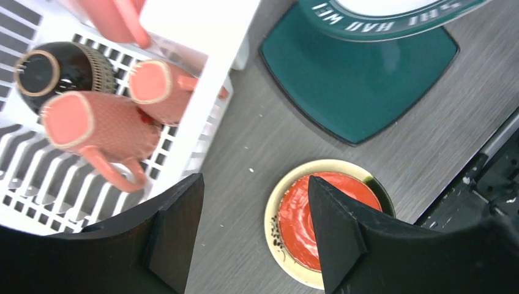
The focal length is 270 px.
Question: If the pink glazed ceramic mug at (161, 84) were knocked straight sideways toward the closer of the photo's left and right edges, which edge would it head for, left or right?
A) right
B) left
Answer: B

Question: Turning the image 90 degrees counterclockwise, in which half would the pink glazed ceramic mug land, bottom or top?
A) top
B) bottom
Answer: B

